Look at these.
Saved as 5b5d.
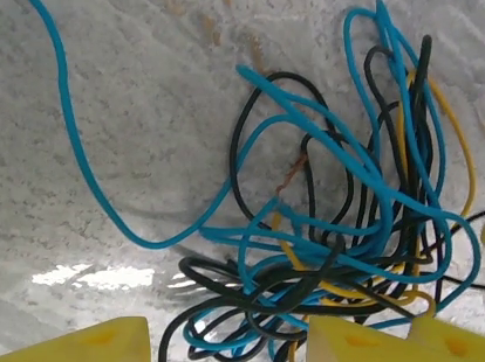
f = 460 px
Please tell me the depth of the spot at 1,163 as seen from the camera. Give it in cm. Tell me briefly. That's 10.5 cm.
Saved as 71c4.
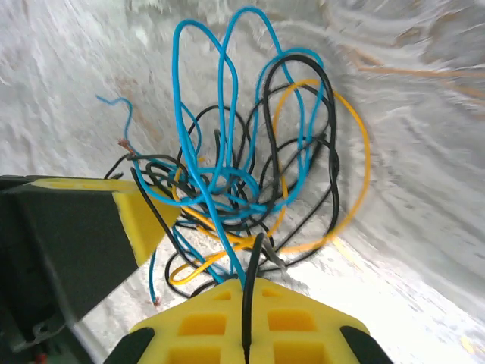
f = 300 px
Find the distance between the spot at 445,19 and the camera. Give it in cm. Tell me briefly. About 10.9 cm from the camera.
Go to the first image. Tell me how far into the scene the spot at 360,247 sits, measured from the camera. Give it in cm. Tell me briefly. 14.7 cm or so.
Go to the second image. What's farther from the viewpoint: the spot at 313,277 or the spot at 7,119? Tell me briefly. The spot at 7,119, I'd say.
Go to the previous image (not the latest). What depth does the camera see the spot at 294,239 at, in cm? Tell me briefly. 13.8 cm or so.
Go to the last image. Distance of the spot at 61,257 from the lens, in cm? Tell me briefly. Roughly 11.1 cm.
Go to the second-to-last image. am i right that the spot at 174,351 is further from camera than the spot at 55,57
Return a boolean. true
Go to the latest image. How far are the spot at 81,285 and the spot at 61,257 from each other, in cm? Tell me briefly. About 1.5 cm, straight-line.
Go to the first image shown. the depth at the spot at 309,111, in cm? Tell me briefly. It's 14.1 cm away.
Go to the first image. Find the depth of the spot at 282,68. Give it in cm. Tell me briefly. Roughly 13.3 cm.
